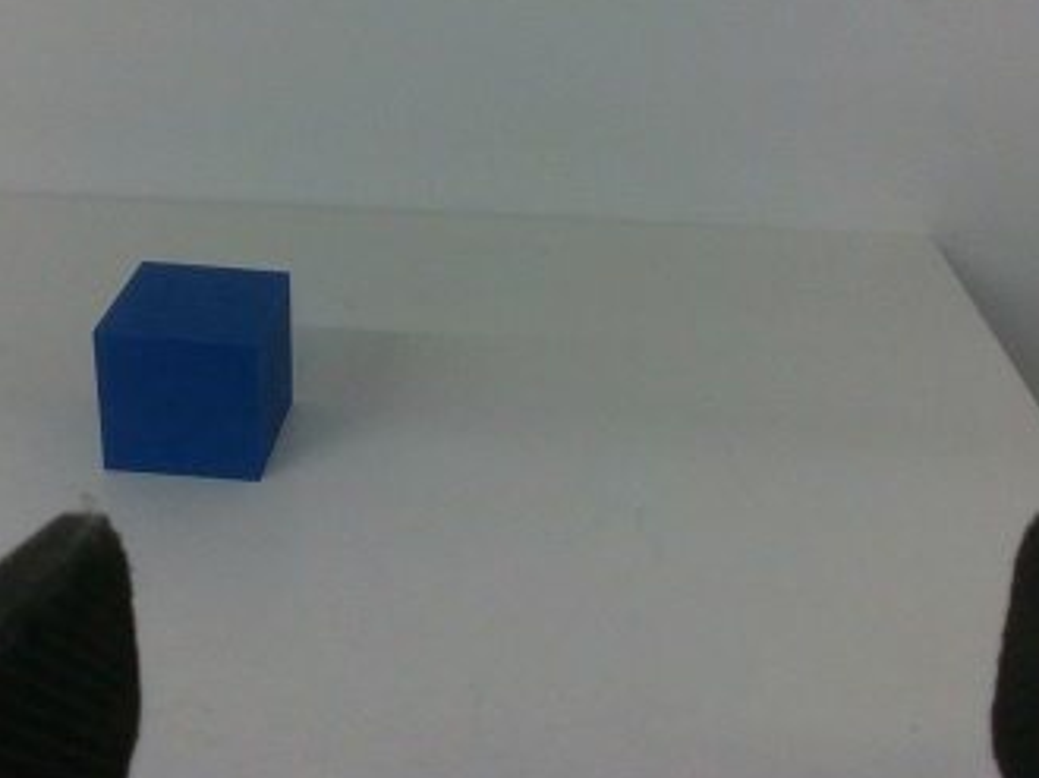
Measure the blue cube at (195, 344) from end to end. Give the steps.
Real size ≈ 6.8 cm
Edges: (185, 475), (201, 268)
Apparent size = √((201 − 185)² + (475 − 268)²) = 208 px
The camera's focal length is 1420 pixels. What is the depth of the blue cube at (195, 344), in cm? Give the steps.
Distance from the camera = focal length × real size ÷ apparent size = 1420 × 6.8 ÷ 208 = 46.4 cm
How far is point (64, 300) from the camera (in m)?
0.56
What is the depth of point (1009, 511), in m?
0.46
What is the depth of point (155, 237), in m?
0.62
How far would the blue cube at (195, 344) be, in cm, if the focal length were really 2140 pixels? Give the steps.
Distance from the camera = focal length × real size ÷ apparent size = 2140 × 6.8 ÷ 208 = 70.0 cm
